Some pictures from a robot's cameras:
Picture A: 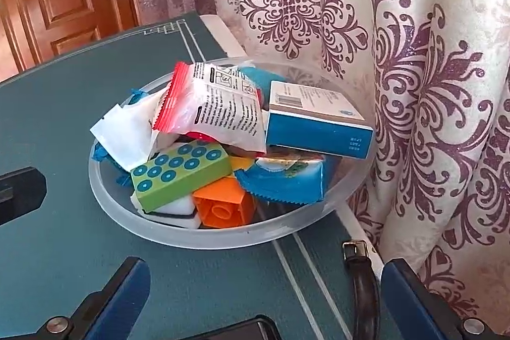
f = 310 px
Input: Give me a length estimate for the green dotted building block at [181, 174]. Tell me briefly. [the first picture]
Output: Around 61 millimetres long.
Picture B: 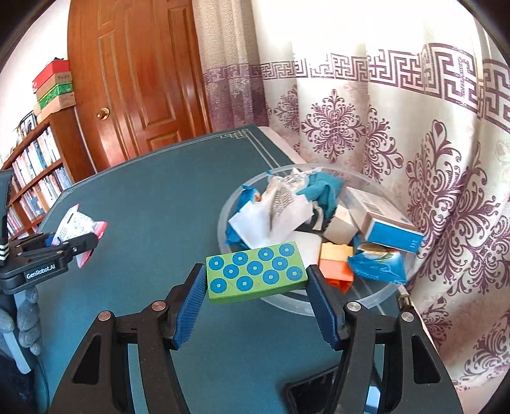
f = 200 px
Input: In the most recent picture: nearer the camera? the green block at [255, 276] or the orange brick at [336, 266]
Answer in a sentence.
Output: Pretty sure it's the green block.
